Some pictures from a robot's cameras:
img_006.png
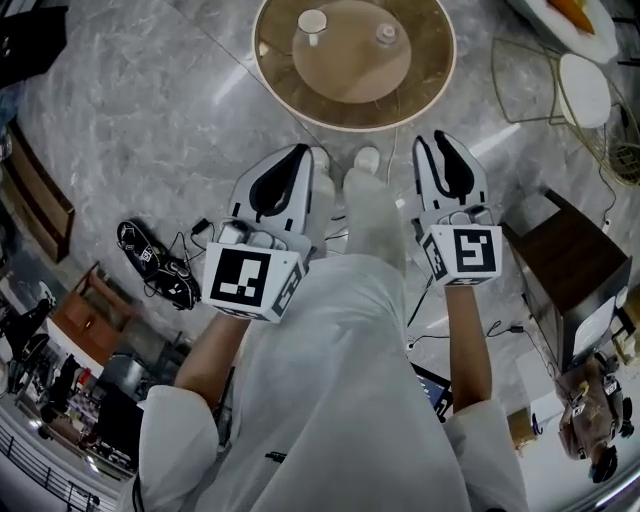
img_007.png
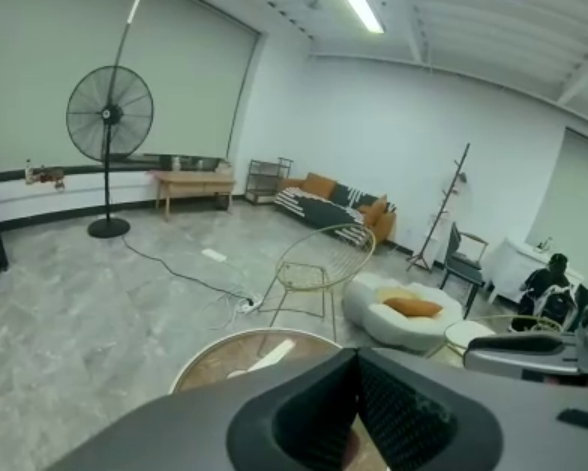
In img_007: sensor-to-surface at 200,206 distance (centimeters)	316
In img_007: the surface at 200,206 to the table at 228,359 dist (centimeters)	281
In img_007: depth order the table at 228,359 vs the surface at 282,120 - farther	surface at 282,120
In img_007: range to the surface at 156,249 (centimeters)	194
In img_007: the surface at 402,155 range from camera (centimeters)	287
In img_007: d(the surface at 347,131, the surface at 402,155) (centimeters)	98
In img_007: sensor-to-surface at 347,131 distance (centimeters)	333
